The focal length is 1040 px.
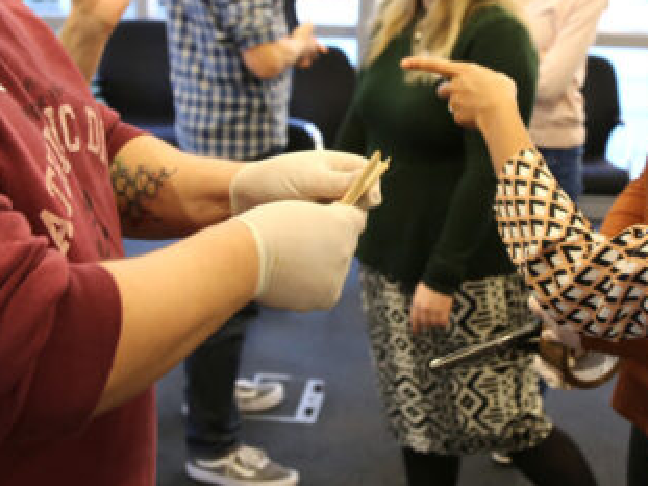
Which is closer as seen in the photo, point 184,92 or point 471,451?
point 471,451

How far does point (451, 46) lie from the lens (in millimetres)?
2228

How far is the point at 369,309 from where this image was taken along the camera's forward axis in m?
2.49

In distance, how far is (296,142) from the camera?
14.7ft

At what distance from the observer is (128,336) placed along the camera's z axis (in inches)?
32.2

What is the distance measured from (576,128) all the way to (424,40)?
1.07 m

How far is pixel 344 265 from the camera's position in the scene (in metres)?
1.07

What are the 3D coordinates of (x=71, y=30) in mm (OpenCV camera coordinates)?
(-389, -328, 1598)

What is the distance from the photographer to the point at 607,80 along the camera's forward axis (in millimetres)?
4563

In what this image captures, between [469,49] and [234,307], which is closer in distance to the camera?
[234,307]

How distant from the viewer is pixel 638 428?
1729 mm

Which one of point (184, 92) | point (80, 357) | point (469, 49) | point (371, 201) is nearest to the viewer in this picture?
point (80, 357)

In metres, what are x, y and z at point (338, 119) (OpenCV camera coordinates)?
(0.07, -0.57, 4.78)

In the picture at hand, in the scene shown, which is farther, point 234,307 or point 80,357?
point 234,307

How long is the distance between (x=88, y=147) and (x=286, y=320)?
3169 millimetres

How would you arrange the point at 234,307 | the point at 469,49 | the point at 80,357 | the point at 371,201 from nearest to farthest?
the point at 80,357 < the point at 234,307 < the point at 371,201 < the point at 469,49

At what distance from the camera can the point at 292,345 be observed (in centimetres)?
404

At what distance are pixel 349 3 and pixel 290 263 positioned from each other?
198 inches

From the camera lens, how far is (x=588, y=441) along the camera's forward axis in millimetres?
3378

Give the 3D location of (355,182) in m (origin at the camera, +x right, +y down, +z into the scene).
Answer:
(0.04, -0.08, 1.28)

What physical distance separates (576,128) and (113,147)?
7.07 ft

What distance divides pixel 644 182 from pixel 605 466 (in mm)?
1754

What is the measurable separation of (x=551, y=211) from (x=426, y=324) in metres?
1.05
